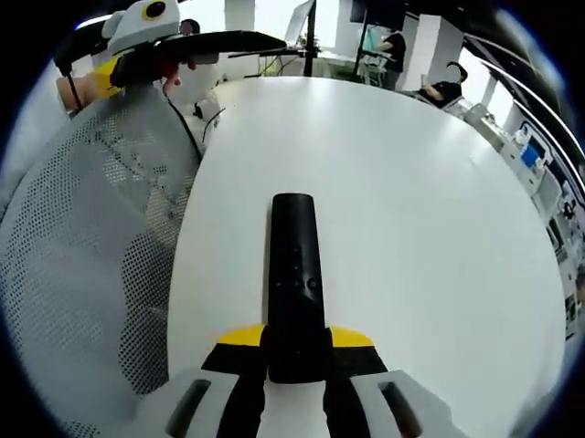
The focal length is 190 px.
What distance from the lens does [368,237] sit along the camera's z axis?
17.1 centimetres

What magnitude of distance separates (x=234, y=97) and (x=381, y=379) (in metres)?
0.55

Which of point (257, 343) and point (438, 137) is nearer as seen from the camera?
point (257, 343)

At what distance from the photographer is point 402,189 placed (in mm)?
210

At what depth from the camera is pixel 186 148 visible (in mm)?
215

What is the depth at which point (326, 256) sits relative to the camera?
0.521ft

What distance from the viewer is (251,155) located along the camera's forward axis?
22.9 centimetres

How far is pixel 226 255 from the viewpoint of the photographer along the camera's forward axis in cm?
15.5

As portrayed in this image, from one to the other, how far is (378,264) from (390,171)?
5.71 inches

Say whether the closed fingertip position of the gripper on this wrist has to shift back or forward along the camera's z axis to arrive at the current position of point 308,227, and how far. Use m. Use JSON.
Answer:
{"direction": "forward", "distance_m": 0.022}

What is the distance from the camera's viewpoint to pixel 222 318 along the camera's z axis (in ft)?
0.42

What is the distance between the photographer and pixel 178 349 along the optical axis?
10.9 centimetres

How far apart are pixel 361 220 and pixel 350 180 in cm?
5.8

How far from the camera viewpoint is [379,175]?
0.724 feet

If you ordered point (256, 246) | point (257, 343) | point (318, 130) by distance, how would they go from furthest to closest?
1. point (318, 130)
2. point (256, 246)
3. point (257, 343)

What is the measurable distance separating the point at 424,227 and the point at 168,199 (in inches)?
11.33

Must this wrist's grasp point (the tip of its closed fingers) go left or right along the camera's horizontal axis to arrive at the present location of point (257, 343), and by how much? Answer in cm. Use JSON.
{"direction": "left", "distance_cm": 3.0}

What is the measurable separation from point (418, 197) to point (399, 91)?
2150 mm

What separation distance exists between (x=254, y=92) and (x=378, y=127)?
12.76 inches

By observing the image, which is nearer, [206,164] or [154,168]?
[154,168]

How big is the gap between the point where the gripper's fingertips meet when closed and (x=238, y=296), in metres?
0.06

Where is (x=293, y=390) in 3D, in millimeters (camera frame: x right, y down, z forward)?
(0, 110, 102)

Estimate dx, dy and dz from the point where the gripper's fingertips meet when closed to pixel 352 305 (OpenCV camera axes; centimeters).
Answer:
(3.4, 0.1, 1.0)

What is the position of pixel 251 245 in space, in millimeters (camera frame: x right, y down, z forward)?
(-36, 11, 162)

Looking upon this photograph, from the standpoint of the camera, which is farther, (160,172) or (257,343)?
(160,172)

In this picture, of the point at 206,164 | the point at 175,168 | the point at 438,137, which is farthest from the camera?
the point at 438,137

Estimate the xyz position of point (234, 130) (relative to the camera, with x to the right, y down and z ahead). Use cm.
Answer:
(-9.7, -16.6, 26.9)
